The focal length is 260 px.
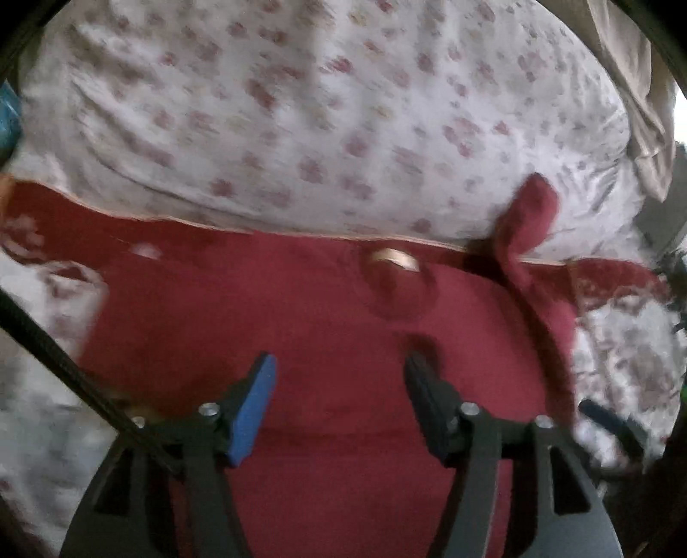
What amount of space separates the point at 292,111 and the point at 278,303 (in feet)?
0.668

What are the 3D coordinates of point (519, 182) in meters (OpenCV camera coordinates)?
(0.261, -0.152, 0.297)

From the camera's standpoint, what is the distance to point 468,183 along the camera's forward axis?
28.8cm

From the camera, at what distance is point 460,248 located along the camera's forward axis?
332mm

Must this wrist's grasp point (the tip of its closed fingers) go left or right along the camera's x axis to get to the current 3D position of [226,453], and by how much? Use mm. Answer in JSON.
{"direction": "left", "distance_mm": 33}

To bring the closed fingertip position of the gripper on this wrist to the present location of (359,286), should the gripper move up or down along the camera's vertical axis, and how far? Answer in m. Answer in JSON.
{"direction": "up", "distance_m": 0.036}

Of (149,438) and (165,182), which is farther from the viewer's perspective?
(165,182)

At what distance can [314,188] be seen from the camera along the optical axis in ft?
0.904

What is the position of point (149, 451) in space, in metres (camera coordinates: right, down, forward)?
(-0.058, 0.050, 0.053)

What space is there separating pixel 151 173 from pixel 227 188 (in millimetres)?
107

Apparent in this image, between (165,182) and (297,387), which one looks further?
(165,182)

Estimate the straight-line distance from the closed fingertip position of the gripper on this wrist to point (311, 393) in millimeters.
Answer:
50

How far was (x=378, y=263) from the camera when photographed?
27.1cm

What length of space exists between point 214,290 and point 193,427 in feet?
0.483

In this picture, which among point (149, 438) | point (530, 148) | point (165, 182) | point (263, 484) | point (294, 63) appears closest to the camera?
point (149, 438)

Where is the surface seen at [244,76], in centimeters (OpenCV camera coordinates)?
(-10.8, -24.0, 21.4)

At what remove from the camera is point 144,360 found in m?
0.153

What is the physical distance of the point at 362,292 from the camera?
241 millimetres

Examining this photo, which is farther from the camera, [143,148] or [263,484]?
[143,148]

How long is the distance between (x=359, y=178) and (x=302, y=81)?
0.133 meters

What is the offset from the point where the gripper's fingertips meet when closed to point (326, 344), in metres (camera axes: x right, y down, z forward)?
(-0.009, 0.008, 0.061)

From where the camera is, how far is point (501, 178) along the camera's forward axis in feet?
0.957

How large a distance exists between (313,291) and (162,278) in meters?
0.146

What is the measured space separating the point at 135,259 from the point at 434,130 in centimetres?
36.7

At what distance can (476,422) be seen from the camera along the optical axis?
68 mm

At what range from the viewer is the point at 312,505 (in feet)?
0.370

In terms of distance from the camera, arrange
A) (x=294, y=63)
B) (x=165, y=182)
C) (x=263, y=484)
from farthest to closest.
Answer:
(x=165, y=182) > (x=294, y=63) > (x=263, y=484)
